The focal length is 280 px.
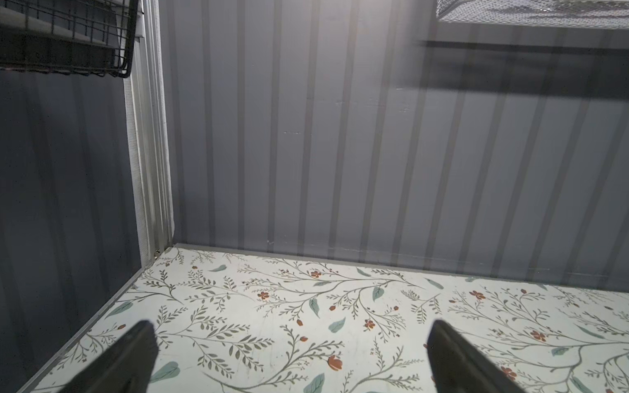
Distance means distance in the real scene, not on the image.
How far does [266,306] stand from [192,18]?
41.2 centimetres

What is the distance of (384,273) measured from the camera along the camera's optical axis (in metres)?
0.468

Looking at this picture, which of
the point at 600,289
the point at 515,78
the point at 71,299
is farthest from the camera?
the point at 600,289

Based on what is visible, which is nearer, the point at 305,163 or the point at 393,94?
the point at 393,94

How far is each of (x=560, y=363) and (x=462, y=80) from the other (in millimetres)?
346

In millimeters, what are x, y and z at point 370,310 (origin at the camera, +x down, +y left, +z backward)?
(140, -71, -389)

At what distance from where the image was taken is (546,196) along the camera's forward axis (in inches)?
18.76

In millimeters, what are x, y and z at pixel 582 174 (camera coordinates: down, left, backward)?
(-34, -405, -463)

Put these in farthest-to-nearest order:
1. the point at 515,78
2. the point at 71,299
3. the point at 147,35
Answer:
the point at 515,78, the point at 147,35, the point at 71,299

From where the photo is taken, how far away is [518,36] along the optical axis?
40.3 cm

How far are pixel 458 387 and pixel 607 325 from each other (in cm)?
48.4

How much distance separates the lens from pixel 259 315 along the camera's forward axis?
359 mm

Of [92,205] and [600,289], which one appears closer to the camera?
[92,205]

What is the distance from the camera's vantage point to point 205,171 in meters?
0.478

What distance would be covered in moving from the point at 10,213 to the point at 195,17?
335 mm

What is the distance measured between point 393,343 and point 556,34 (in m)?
0.444

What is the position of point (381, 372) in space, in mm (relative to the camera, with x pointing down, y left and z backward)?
(170, -67, -310)

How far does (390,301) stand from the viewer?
0.408 metres

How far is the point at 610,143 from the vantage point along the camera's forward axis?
0.446 meters

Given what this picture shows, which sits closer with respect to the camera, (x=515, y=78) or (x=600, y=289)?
(x=515, y=78)

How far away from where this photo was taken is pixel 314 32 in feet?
1.325

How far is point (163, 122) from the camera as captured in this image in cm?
44.6

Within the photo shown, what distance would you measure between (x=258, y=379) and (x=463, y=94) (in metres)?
0.443
